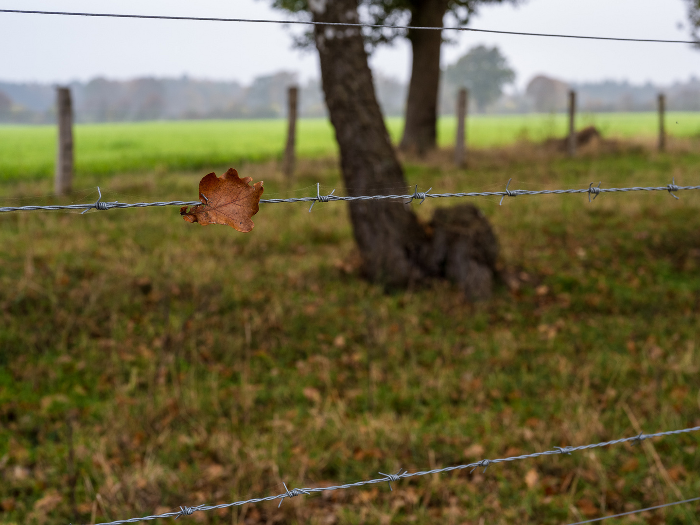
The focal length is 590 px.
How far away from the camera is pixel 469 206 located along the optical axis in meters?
6.58

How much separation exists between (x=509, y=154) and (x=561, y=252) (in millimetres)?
8652

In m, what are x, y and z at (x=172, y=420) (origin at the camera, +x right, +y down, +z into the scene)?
(-1.22, 1.08, 4.04)

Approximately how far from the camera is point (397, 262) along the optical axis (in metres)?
6.31

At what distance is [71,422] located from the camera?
12.7 feet

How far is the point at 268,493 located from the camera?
326 centimetres

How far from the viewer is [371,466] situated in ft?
11.5

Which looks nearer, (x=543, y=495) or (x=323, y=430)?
(x=543, y=495)

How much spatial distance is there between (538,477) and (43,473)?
2.88 meters

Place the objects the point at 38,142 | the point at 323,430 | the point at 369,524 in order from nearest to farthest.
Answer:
the point at 369,524 < the point at 323,430 < the point at 38,142

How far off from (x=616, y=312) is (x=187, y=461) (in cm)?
440

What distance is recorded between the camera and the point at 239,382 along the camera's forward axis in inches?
183

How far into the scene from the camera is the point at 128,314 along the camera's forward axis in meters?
5.56

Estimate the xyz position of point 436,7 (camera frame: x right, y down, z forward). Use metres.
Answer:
(2.28, -6.69, 15.39)

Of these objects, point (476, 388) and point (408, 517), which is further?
point (476, 388)

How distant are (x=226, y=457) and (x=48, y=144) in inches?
1303

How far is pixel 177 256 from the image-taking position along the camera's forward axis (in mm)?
6823

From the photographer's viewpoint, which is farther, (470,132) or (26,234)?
(470,132)

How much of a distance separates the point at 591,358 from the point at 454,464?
6.46ft

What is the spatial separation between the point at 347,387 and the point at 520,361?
149 cm

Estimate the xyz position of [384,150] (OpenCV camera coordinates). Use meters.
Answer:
(0.36, -1.19, 6.24)

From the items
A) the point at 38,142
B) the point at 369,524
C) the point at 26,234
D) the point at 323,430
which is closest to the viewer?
the point at 369,524

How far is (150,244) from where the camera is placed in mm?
7399
